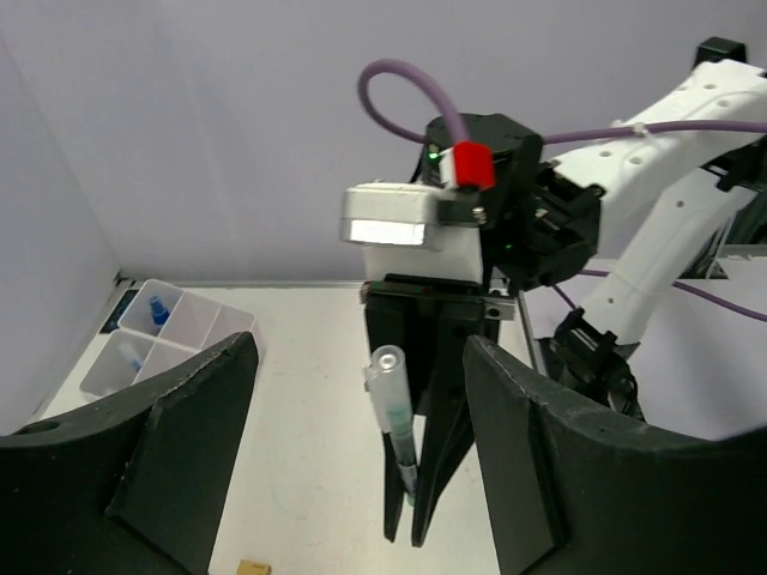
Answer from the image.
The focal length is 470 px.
lateral delta fingertips to the marker seen at <387, 386>
Use inches.
right: 0.4
